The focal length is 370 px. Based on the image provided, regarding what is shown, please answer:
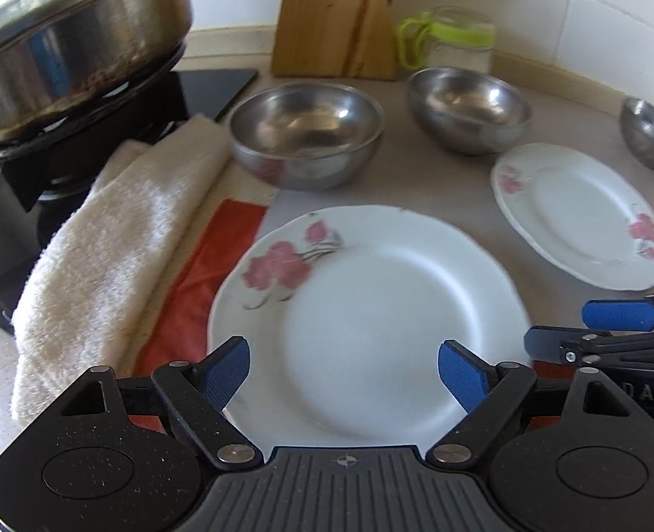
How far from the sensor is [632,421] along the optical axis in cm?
5.3

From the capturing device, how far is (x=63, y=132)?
21.8 cm

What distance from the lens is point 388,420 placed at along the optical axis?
0.165 meters

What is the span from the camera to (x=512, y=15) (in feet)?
1.128

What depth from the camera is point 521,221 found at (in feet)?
0.749

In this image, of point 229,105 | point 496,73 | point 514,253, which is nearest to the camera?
point 514,253

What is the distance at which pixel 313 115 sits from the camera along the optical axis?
0.902ft

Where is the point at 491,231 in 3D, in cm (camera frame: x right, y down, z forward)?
(11.8, -2.5, 24.4)

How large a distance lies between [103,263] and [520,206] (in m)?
0.298

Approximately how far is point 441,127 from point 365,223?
0.110m

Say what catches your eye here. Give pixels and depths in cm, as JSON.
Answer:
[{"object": "folded white towel", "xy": [117, 248], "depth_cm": 22.1}, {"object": "lidded steel pan", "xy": [73, 57], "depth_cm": 18.6}, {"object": "green-lidded jar", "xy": [455, 42], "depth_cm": 31.5}, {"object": "wooden knife block", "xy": [342, 3], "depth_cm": 31.9}, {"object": "red cloth", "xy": [200, 282], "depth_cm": 22.1}]

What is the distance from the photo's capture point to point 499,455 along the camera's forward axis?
56mm

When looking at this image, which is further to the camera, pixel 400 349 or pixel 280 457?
pixel 400 349

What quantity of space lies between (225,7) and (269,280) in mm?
437

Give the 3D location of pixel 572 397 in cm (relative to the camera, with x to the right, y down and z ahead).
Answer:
(5.9, 3.3, 7.0)

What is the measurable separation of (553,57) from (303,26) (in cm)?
33.9

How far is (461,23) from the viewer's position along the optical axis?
30.3cm

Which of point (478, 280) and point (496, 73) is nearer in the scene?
point (478, 280)
